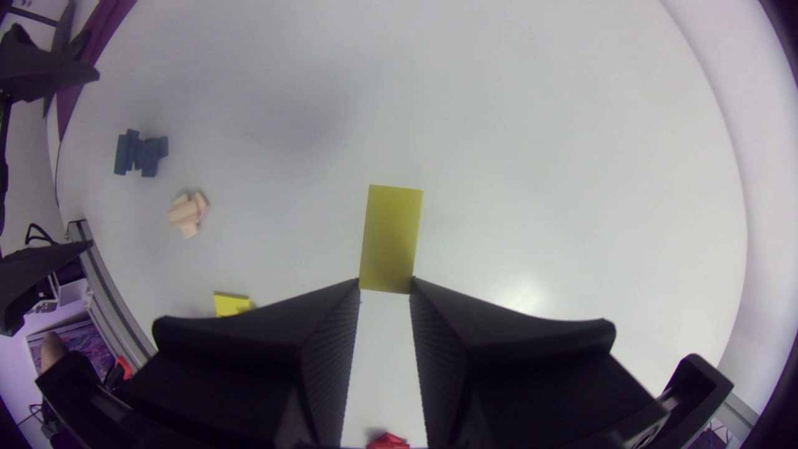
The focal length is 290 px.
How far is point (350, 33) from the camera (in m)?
0.21
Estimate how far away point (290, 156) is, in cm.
22.3
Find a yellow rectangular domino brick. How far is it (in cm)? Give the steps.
Position in the image: (394, 203)
Edges: (383, 290), (396, 187)
Apparent size = √((396 − 383)² + (290 − 187)²) = 104 px
Real size ≈ 4.7 cm
Distance = focal length × real size / apparent size = 290 × 4.7 / 104 = 13.1 cm
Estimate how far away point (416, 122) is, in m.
0.21
